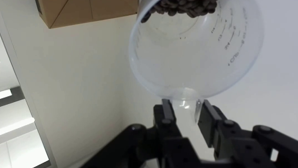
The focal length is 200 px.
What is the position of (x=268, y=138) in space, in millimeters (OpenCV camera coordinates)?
(66, 30, 114)

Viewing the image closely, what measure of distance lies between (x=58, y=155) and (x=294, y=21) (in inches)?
53.00

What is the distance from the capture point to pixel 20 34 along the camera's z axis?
77.4cm

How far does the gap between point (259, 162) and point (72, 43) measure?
0.921 meters

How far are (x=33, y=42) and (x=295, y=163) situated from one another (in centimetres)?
91.2

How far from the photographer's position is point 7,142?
4.860 feet

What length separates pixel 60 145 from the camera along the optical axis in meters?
1.239

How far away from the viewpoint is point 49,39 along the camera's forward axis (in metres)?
0.840

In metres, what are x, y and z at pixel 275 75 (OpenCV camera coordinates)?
(0.276, -0.019, 0.452)

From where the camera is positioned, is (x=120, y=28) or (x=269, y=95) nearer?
(x=269, y=95)

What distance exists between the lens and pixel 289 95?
447 millimetres

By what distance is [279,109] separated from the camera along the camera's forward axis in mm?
473

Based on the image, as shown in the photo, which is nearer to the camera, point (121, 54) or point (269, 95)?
point (269, 95)

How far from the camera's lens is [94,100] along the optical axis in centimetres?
116.2

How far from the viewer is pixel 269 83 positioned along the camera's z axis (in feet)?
1.533

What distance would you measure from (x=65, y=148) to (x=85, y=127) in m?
0.187

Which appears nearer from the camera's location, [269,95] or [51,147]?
[269,95]
